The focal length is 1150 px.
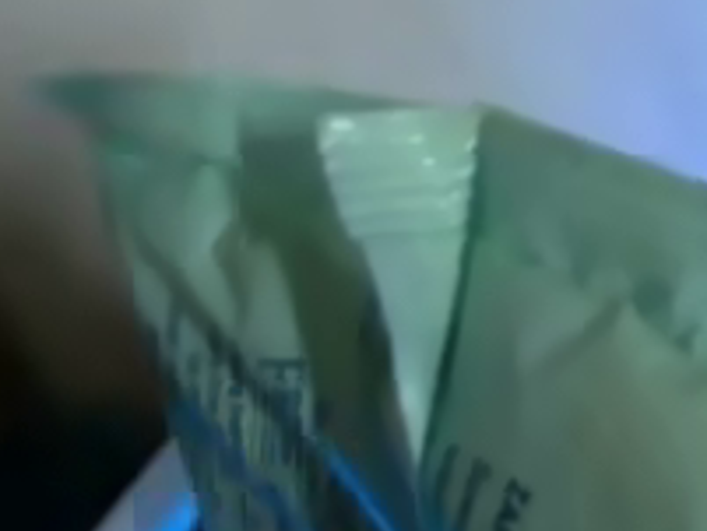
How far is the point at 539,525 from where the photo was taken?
74mm

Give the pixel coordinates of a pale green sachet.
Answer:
(518, 413)

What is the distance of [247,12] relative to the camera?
0.181m

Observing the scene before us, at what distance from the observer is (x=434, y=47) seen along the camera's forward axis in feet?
0.574

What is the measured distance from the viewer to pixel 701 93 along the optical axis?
0.545 feet
